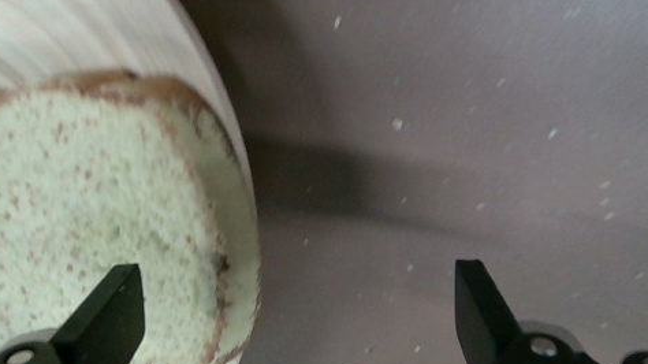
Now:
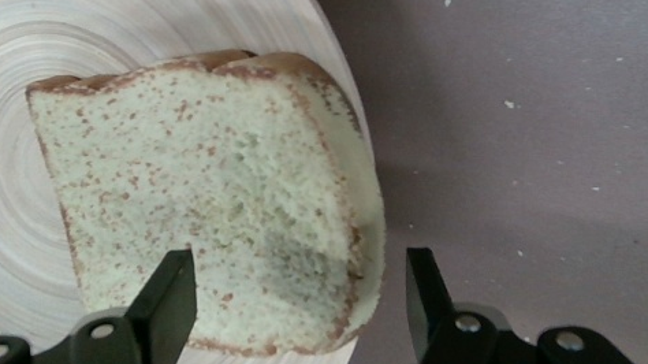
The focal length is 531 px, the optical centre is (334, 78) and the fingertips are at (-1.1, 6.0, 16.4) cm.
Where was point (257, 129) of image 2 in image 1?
[129, 154]
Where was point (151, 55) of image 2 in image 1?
[36, 70]
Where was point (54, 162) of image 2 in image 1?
out of view
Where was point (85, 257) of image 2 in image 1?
out of view
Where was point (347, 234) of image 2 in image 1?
[214, 261]
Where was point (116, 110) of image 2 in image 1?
out of view
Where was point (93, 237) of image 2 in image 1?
out of view
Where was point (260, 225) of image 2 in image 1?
[136, 249]
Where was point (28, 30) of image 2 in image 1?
out of view
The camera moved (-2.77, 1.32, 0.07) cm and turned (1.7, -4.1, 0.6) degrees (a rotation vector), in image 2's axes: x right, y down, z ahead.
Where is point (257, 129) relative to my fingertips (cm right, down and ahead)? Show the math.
In image 1: (129, 154)
Lens distortion: small
With the camera's turn undone = (129, 154) rotated by (-1.7, 4.1, -0.6) degrees = (172, 170)
Parallax in x = 172 − 257 = -85 px
Pixels from centre = 172 − 334 = -162 px
Depth = (focal length × move right − pixels from centre × move ahead) / parallax = (531 × (-2.77) − (-162) × 0.07) / (-85) = (-1470.87 − (-11.34)) / (-85) = -1459.53 / (-85) = 17.2 cm
Right of the camera = (x − centre x) × depth / focal length = (257 − 334) × 17.2 / 531 = -2.5 cm
Down from the camera = (y − centre y) × depth / focal length = (129 − 78) × 17.2 / 531 = 1.7 cm
From the fingertips = (right, down, depth) − fingertips = (-2.5, 1.7, 17.2) − (-1.1, 6.0, 16.4) = (-1.4, -4.3, 0.8) cm
Would the fingertips close on that exact spot? no
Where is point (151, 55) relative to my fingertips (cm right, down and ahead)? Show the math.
In image 1: (36, 70)
Lens distortion: small
With the camera's turn undone = (36, 70) rotated by (-1.7, 4.1, -0.6) degrees = (84, 89)
Parallax in x = 84 − 151 = -67 px
Pixels from centre = 84 − 334 = -250 px
Depth = (focal length × move right − pixels from centre × move ahead) / parallax = (531 × (-2.77) − (-250) × 0.07) / (-67) = (-1470.87 − (-17.5)) / (-67) = -1453.37 / (-67) = 21.7 cm
Right of the camera = (x − centre x) × depth / focal length = (151 − 334) × 21.7 / 531 = -7.5 cm
Down from the camera = (y − centre y) × depth / focal length = (55 − 78) × 21.7 / 531 = -0.9 cm
From the fingertips = (right, down, depth) − fingertips = (-7.5, -0.9, 21.7) − (-1.1, 6.0, 16.4) = (-6.4, -6.9, 5.3) cm
Would the fingertips close on that exact spot? no
